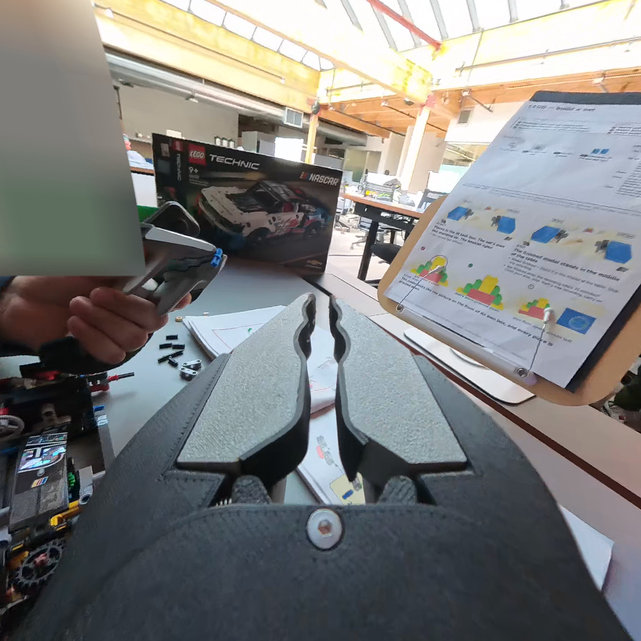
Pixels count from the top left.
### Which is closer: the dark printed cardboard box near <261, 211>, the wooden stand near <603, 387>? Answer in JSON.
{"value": "wooden stand"}

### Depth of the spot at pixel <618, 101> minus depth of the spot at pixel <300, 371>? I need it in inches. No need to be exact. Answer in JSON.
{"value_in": 14}

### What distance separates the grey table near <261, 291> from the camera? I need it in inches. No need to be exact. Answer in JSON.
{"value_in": 25}

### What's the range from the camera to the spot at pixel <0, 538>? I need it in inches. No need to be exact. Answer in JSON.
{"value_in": 7}

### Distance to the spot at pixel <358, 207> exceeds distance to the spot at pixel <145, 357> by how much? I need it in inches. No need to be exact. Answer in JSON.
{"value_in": 82}

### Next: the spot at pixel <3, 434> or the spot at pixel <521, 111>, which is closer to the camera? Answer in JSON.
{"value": "spot at pixel <3, 434>"}

